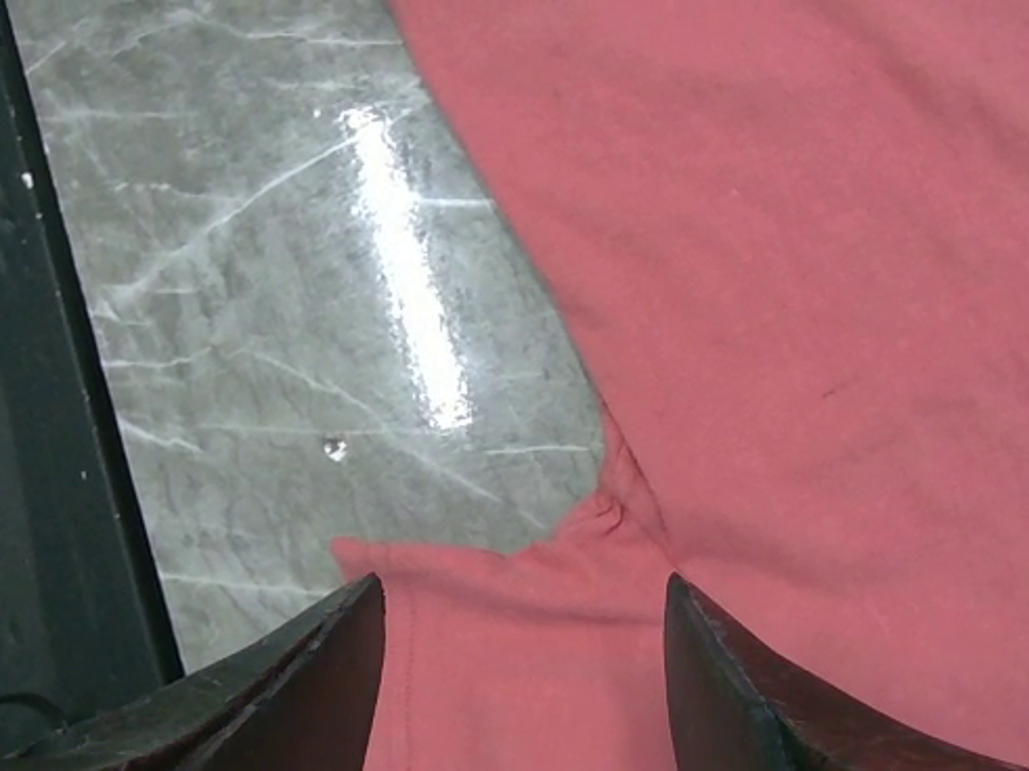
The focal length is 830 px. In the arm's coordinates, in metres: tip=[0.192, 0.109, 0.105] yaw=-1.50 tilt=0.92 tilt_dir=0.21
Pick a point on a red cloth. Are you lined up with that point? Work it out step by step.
Red cloth: pixel (870, 250)
Going straight down, the gripper lands at: (590, 571)
Offset right in the image ≈ 0.080 m
Offset up in the image ≈ 0.091 m
Image right, in the arm's axes = (cos(yaw), sin(yaw)) = (cos(-1.50), sin(-1.50)) = (0.071, -0.997)
Image up, in the arm's axes = (-sin(yaw), cos(yaw)) = (0.997, 0.071)
Move = offset right · image right + offset up · image up = 0.080 · (0.071, -0.997) + 0.091 · (0.997, 0.071) = (0.096, -0.073) m
Target = tip + move = (0.192, 0.109) + (0.096, -0.073) = (0.288, 0.036) m
Distance to move = √(0.096² + (-0.073)²) = 0.121 m
Lined up (within 0.02 m)? 0.121 ≥ 0.02, so no
